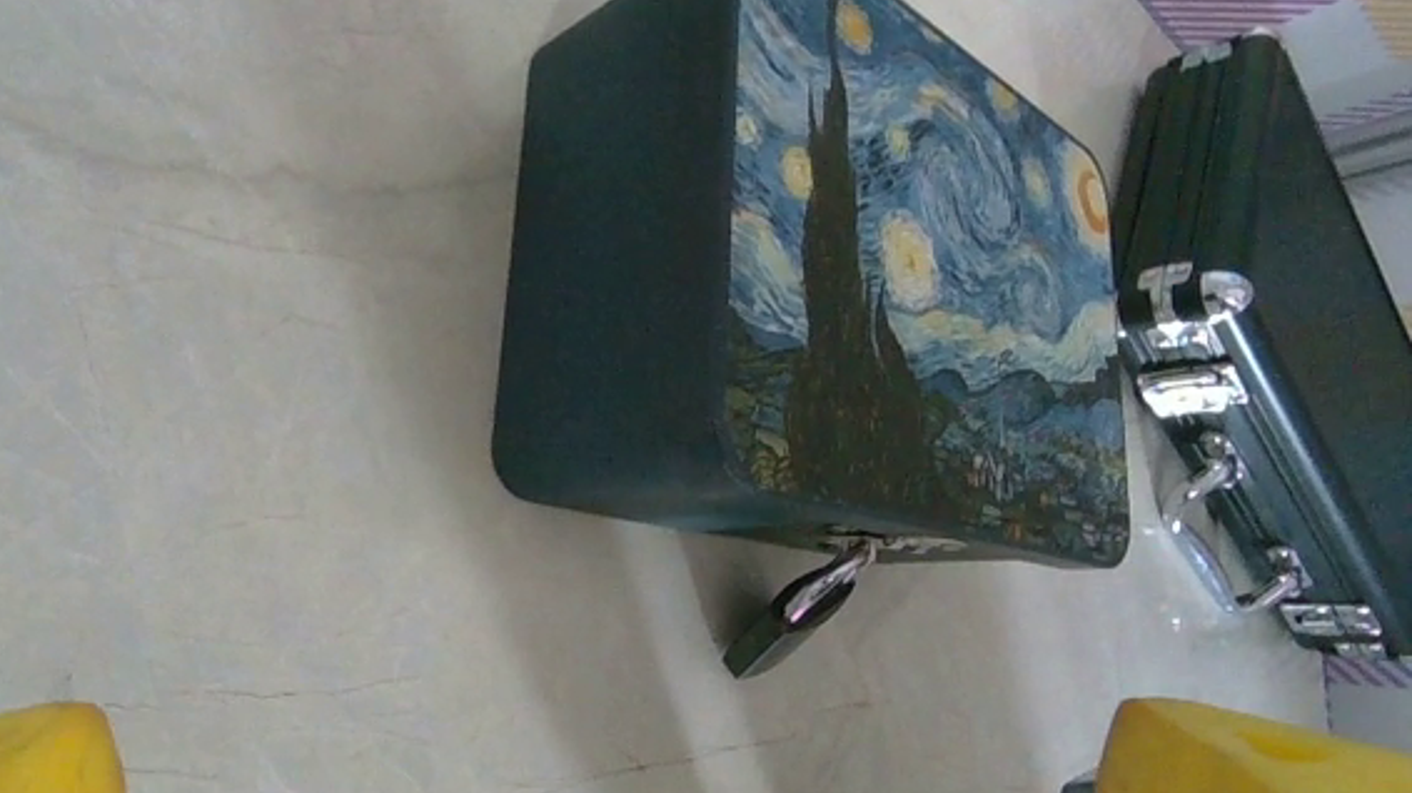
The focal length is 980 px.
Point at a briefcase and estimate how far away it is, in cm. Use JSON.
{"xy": [1263, 310], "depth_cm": 41.9}
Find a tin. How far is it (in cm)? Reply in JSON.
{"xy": [914, 285], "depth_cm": 22.2}
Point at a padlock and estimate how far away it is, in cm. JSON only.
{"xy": [797, 622], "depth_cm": 25.0}
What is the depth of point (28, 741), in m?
0.08
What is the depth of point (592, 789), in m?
0.24
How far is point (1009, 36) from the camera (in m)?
0.45
